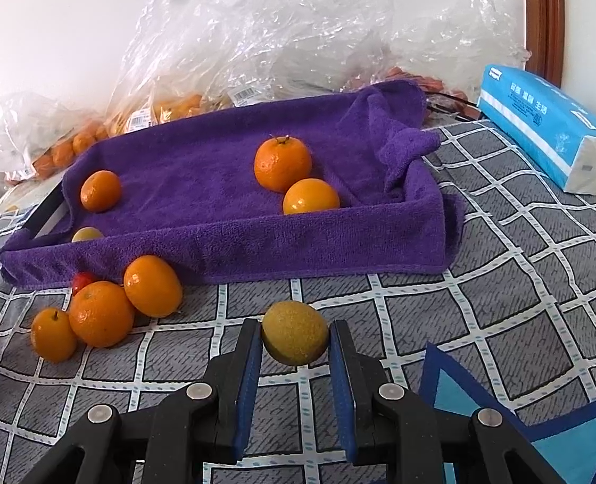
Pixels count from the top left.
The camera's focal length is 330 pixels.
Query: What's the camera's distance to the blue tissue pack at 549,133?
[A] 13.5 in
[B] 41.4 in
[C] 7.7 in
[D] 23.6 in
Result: C
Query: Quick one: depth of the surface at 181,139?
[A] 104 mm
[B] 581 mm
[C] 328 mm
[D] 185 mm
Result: C
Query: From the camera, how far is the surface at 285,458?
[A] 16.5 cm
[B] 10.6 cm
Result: B
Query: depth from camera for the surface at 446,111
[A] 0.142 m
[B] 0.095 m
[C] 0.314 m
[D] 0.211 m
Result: C
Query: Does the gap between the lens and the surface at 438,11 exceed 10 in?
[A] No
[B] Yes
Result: B
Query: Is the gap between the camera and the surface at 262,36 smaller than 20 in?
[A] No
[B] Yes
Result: B
